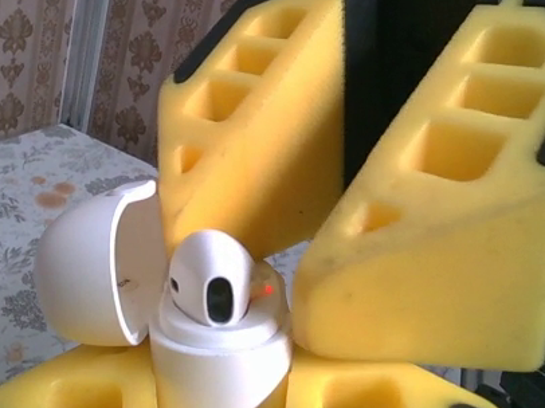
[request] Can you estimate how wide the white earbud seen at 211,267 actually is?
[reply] Approximately 0.011 metres.
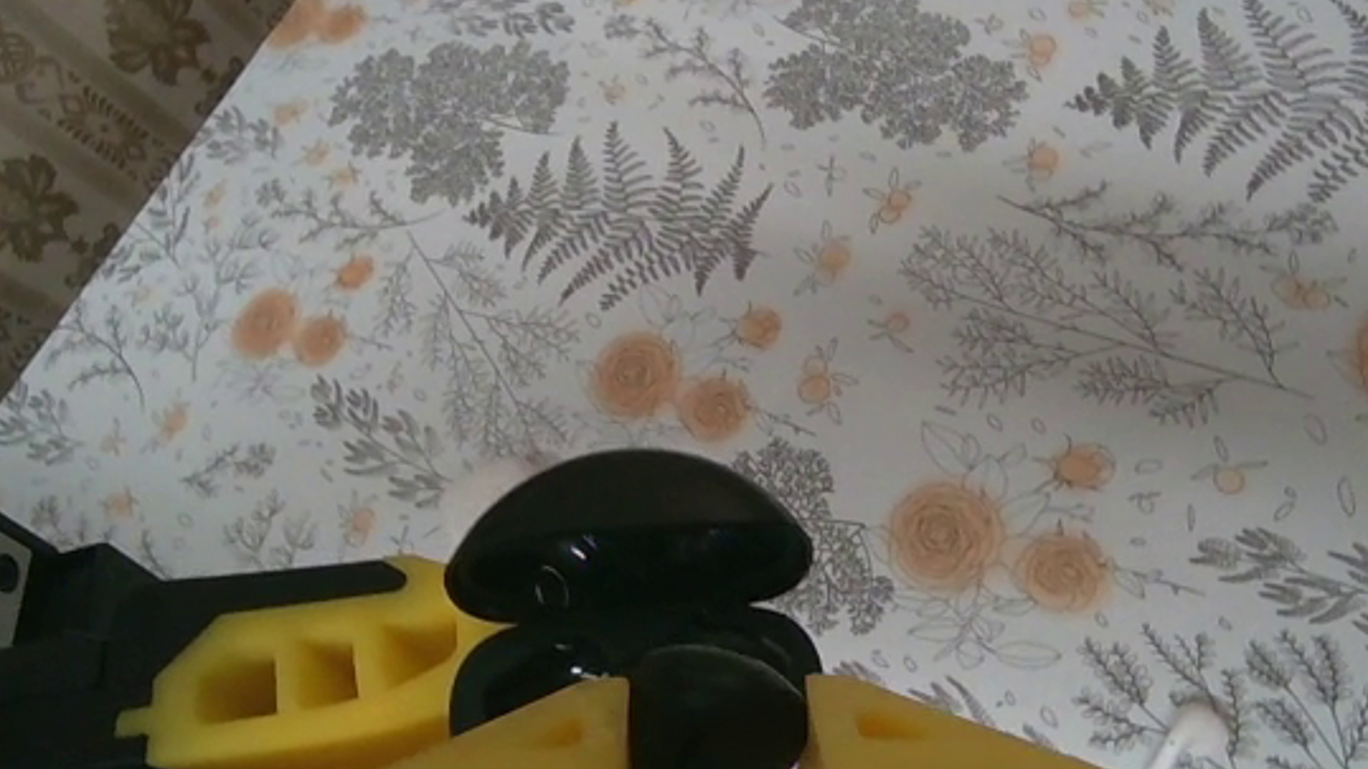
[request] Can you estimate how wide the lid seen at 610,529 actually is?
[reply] Approximately 0.021 metres.
